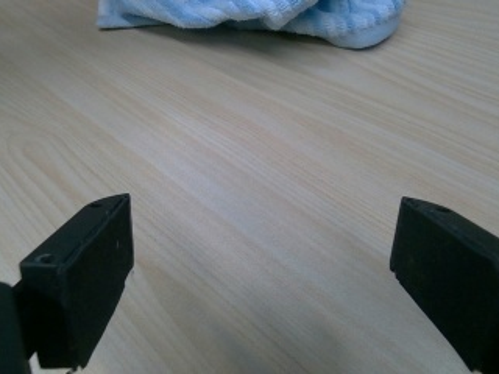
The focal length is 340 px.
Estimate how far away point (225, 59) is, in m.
0.229
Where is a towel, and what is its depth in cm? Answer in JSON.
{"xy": [354, 24], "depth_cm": 22.0}
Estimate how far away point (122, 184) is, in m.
0.170
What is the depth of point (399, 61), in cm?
22.4
